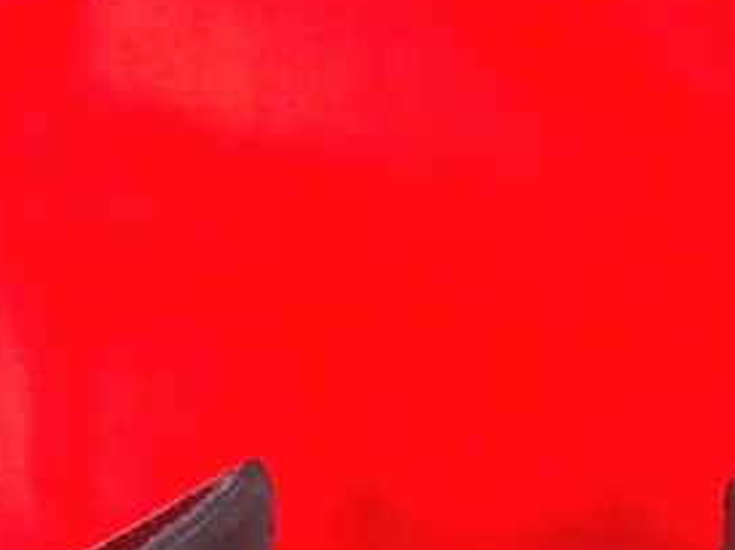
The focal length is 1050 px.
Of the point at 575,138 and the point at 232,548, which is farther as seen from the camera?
the point at 575,138

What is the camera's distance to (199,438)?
8.34 inches

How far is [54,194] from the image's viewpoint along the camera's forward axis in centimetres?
20.8

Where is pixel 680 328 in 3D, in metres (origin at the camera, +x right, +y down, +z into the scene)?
(0.067, 0.011, 0.217)

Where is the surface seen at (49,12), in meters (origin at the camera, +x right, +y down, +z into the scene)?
(-0.057, -0.048, 0.209)

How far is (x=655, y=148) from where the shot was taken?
0.220m

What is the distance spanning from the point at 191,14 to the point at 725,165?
0.112 m

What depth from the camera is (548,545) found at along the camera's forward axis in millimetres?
213

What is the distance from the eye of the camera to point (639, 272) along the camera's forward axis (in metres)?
0.218

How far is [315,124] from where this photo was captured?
0.700 ft

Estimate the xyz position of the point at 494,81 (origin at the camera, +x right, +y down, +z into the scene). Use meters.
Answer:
(0.026, -0.039, 0.217)

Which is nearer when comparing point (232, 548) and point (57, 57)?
point (232, 548)

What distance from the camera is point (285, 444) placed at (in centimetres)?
21.2

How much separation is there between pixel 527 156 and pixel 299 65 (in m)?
0.048

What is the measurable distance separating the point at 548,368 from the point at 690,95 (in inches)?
2.61

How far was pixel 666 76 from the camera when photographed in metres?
0.221

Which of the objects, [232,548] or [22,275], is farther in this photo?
[22,275]

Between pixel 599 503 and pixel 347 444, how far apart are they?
0.054 m

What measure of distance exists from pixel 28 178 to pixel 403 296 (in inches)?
2.87

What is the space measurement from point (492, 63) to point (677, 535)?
0.350 feet

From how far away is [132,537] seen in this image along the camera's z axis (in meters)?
0.119
